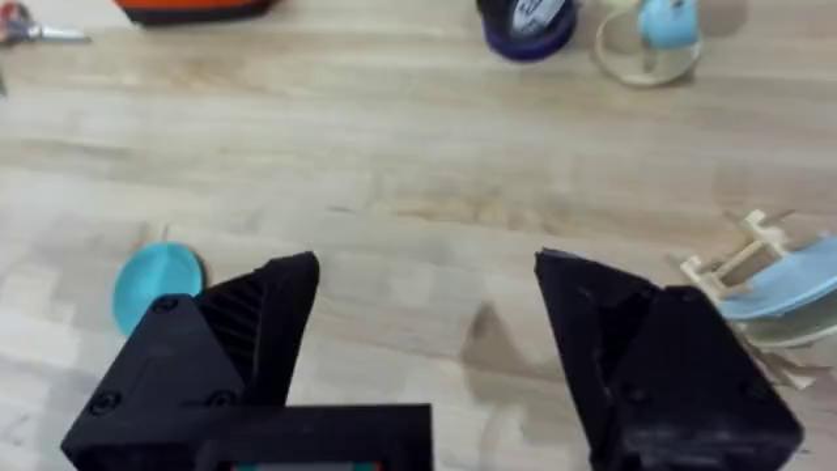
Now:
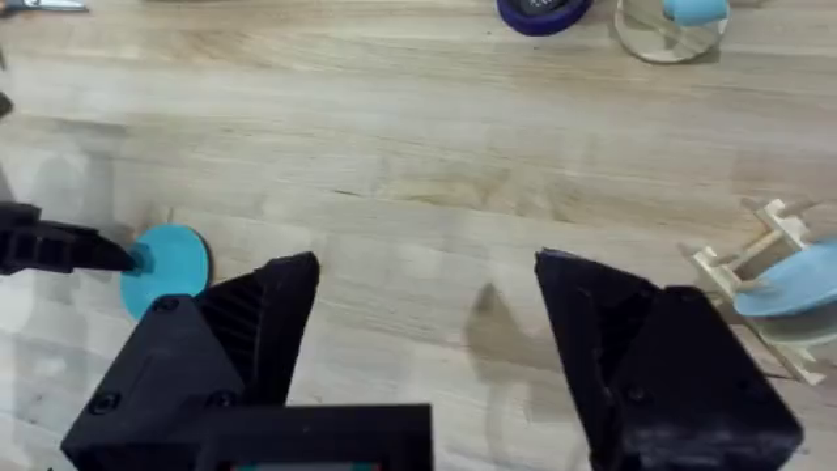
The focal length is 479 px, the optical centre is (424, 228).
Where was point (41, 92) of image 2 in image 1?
[39, 116]
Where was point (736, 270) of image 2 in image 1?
[722, 277]
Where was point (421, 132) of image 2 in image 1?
[414, 151]
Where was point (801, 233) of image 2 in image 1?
[781, 242]
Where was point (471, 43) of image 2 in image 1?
[461, 68]
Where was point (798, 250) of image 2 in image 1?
[779, 258]
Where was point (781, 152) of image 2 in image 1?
[757, 166]
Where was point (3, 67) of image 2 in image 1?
[3, 94]
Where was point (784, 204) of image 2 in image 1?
[763, 215]
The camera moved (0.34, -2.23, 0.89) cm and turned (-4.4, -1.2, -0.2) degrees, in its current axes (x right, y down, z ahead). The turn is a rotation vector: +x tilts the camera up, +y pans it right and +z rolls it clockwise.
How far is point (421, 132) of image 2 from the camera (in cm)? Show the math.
Match in image 1: (414, 151)
Lens distortion: small
Without the rotation = (414, 151) rotated by (4.4, 1.2, 0.2) degrees = (424, 113)
Shift in y = 113 - 132 = -19 px
Pixels from centre = 113 - 228 = -115 px
Depth = (focal length * move down - pixels from centre * move ahead) / shift = (479 * (-2.23) - (-115) * 0.89) / (-19) = (-1068.17 - (-102.35)) / (-19) = -965.82 / (-19) = 50.8 cm
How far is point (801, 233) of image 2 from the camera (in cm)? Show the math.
Match in image 1: (781, 242)
Lens distortion: small
Without the rotation = (781, 242) rotated by (4.4, 1.2, 0.2) degrees = (797, 206)
Shift in y = 206 - 233 = -27 px
Pixels from centre = 206 - 228 = -22 px
Depth = (focal length * move down - pixels from centre * move ahead) / shift = (479 * (-2.23) - (-22) * 0.89) / (-27) = (-1068.17 - (-19.58)) / (-27) = -1048.59 / (-27) = 38.8 cm
